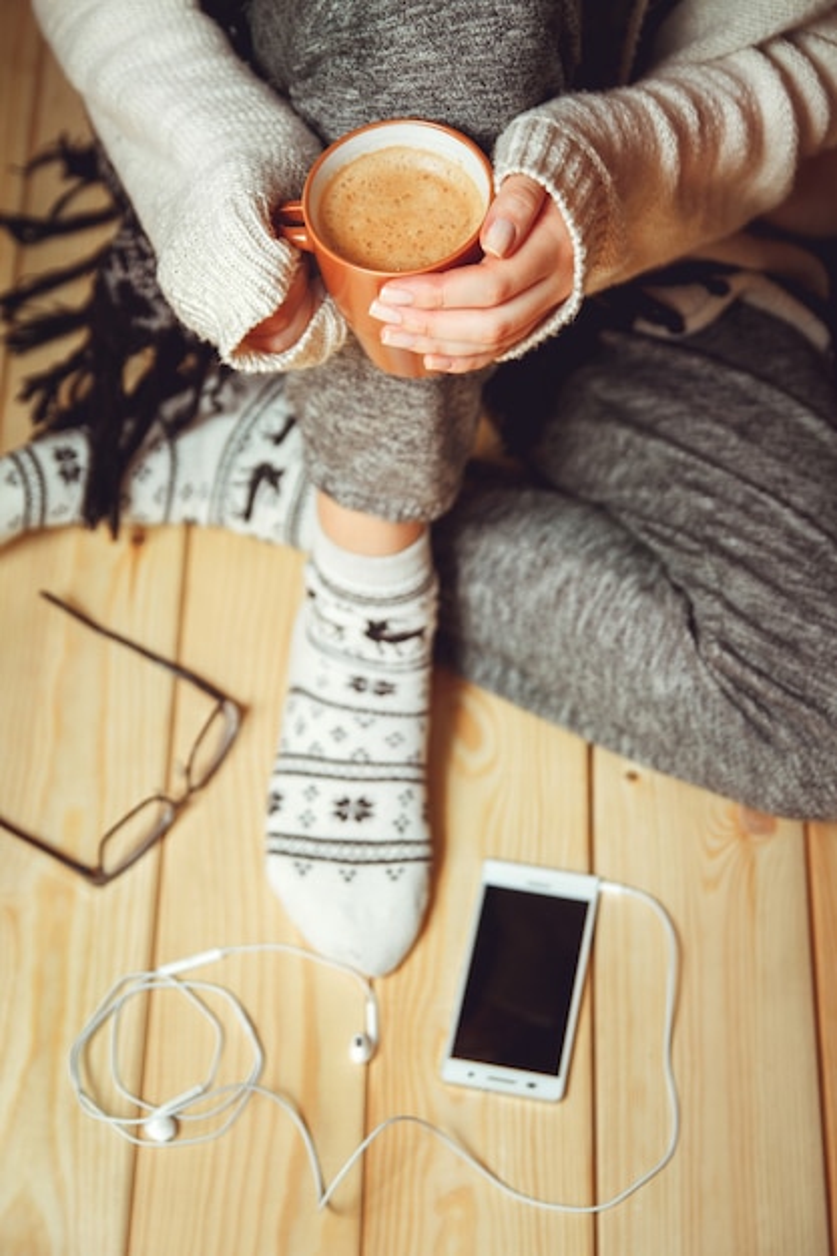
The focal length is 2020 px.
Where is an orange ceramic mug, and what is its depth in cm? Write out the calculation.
Location: (390, 217)
Endpoints: (346, 320), (434, 123)
Span in the image = sqrt((434 - 346)^2 + (320 - 123)^2) = 216 px
True span ≈ 9.5 cm
Distance from the camera = focal length * true span / span in the image = 2020 * 9.5 / 216 = 88.8 cm
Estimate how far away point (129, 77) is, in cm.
98.4
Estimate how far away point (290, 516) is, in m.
1.231
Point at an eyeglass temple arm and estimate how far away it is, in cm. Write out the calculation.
Location: (141, 651)
Endpoints: (41, 592), (239, 707)
Span in the image = sqrt((239 - 41)^2 + (707 - 592)^2) = 229 px
True span ≈ 13.9 cm
Distance from the camera = focal length * true span / span in the image = 2020 * 13.9 / 229 = 122.6 cm
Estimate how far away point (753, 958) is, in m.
1.167
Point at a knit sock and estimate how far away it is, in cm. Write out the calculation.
Location: (356, 757)
Endpoints: (348, 962), (364, 556)
Span in the image = sqrt((364 - 348)^2 + (962 - 556)^2) = 406 px
True span ≈ 23.3 cm
Distance from the camera = focal length * true span / span in the image = 2020 * 23.3 / 406 = 115.9 cm
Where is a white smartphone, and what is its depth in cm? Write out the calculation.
Location: (522, 980)
Endpoints: (502, 1092), (544, 869)
Span in the image = sqrt((544 - 502)^2 + (1092 - 869)^2) = 227 px
True span ≈ 12.8 cm
Distance from the camera = focal length * true span / span in the image = 2020 * 12.8 / 227 = 113.9 cm
